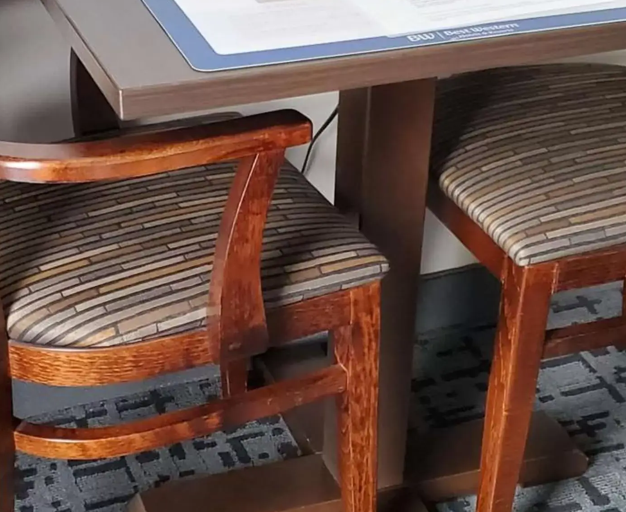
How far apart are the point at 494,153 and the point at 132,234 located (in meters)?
0.47

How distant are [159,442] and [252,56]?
0.46 meters

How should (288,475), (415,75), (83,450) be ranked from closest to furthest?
(415,75) < (83,450) < (288,475)

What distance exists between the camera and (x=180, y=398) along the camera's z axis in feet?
6.48

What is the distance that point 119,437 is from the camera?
134cm

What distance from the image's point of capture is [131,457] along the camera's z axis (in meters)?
1.85

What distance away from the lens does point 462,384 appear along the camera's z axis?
6.60ft

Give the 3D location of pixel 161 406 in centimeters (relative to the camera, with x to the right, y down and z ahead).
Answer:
(-23, 23, 196)

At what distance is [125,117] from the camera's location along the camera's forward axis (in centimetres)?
104

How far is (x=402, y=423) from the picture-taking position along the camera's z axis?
1678 millimetres

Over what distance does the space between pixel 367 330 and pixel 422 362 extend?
2.20 feet

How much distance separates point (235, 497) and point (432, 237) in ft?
1.90

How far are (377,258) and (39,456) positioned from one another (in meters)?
0.52

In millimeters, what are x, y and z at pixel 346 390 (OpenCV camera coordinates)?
(39, 153, 1461)

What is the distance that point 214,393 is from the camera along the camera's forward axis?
199cm

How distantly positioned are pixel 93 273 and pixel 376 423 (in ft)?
1.30

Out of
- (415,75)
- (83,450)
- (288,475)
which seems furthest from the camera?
(288,475)

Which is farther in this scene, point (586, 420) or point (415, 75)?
point (586, 420)

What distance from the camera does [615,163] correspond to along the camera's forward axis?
152 cm

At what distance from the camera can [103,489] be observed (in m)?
1.80

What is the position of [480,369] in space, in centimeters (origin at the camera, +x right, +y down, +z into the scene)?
(27, 18, 204)

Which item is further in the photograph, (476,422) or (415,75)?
(476,422)

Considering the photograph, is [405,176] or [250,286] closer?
[250,286]
